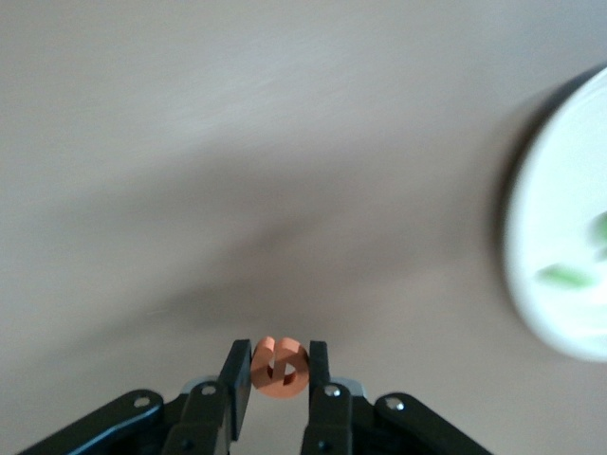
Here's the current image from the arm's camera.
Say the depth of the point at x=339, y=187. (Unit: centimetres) about 21.9 cm
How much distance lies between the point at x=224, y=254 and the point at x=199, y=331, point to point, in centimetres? about 5.2 cm
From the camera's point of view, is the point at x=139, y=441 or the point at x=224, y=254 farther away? the point at x=224, y=254
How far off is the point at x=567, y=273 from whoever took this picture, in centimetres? about 24.4 cm
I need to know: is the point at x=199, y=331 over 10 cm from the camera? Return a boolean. true
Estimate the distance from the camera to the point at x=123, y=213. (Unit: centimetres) about 20.7 cm
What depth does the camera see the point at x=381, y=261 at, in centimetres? about 23.3 cm
